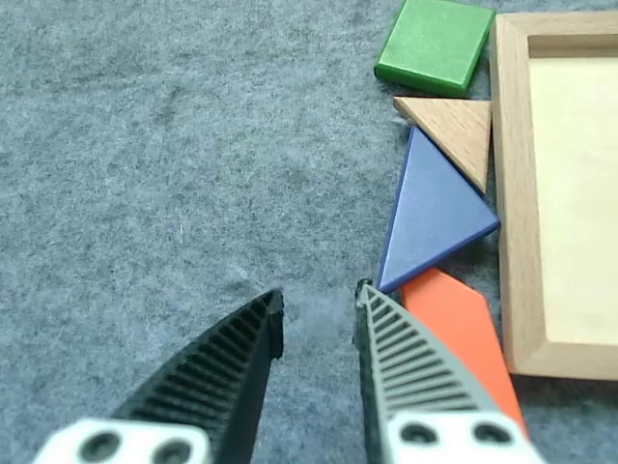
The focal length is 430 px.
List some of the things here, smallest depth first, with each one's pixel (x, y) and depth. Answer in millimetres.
orange wooden block: [458, 315], 137 mm
blue triangle block: [437, 213], 143 mm
wooden triangle block: [461, 129], 152 mm
wooden tray: [554, 76], 157 mm
green square block: [435, 46], 161 mm

